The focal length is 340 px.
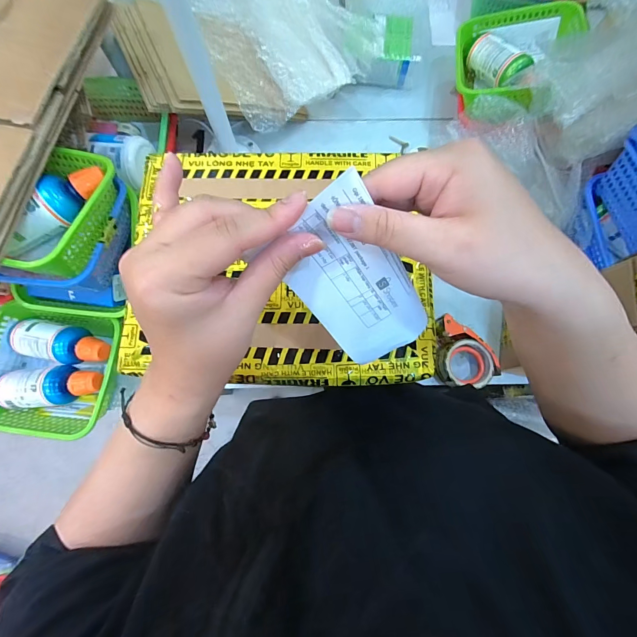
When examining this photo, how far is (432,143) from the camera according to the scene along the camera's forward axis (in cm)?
76.3

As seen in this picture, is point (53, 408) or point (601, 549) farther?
point (53, 408)

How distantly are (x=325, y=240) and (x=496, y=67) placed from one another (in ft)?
2.405

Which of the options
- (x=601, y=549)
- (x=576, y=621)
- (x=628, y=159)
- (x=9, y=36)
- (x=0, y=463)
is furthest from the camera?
(x=0, y=463)

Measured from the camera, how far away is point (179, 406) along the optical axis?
0.207 meters

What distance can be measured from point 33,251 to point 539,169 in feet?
2.805

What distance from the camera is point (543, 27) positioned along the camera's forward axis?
673mm

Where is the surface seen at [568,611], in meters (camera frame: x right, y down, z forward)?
(0.112, 0.132, 0.151)

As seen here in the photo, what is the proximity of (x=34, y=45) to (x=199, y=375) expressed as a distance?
2.046ft

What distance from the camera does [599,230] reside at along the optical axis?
0.592 m

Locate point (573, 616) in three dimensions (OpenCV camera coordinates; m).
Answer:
(0.113, 0.132, 0.149)

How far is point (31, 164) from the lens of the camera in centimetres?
45.2

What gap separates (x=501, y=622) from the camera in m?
0.148

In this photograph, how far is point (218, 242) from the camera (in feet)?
0.517

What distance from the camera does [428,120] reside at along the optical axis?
766 millimetres

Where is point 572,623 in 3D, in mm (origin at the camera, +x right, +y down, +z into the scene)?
(111, 134, 147)

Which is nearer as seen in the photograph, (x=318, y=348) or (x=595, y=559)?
(x=595, y=559)

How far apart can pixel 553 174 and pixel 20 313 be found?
100.9 cm

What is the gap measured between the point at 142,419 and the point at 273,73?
705mm

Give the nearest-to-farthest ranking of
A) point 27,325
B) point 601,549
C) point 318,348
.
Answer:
point 601,549, point 318,348, point 27,325

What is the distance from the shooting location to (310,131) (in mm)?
781

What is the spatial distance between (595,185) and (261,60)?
671 millimetres
